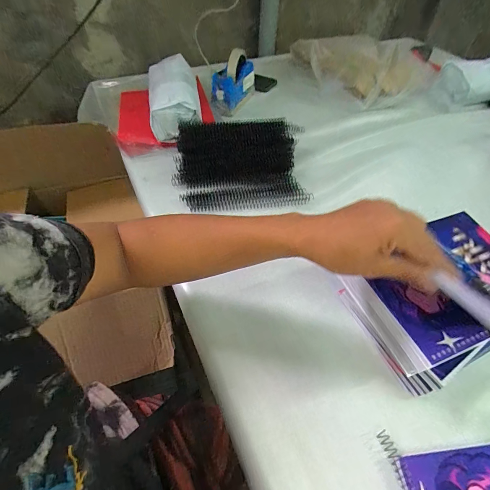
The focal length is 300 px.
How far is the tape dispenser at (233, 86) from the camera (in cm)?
73.5
